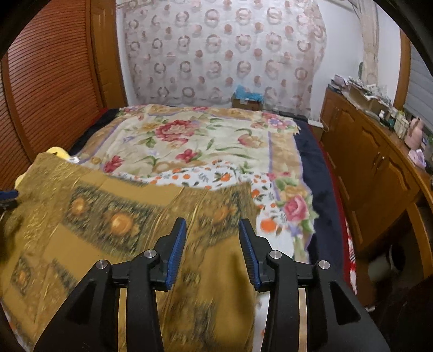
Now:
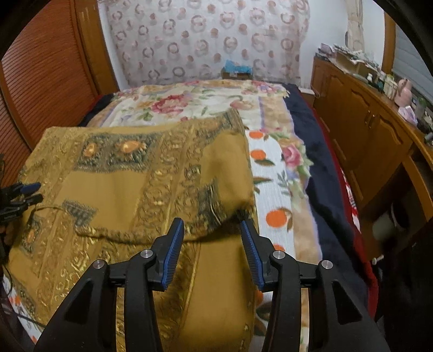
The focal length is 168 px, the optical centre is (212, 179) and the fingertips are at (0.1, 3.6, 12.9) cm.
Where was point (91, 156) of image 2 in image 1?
[80, 215]
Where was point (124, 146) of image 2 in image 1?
[114, 223]
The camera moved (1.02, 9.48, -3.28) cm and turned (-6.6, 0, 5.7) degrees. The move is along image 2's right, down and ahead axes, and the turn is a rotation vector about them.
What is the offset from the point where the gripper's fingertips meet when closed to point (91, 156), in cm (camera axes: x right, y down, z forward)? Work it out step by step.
In image 1: (80, 215)
Lens distortion: too large to triangulate
Estimated depth ~ 23.6 cm
Right of the camera ~ -21.1 cm
Down from the camera ~ -4.1 cm
From the fingertips = (right, down, depth) - fingertips = (-21.1, -4.1, 23.6) - (0.1, 3.6, 12.9) = (-21.2, -7.7, 10.7) cm
Is that point where the fingertips would close? no
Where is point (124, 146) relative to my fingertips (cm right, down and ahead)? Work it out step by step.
In image 1: (114, 223)
Lens distortion: too large to triangulate
Estimated depth ~ 22.8 cm
Right of the camera ~ -13.4 cm
Down from the camera ~ -5.1 cm
From the fingertips = (right, down, depth) - fingertips = (-13.4, -5.1, 22.8) - (0.1, 3.6, 12.9) = (-13.5, -8.7, 9.9) cm
Is that point where the fingertips would close? no
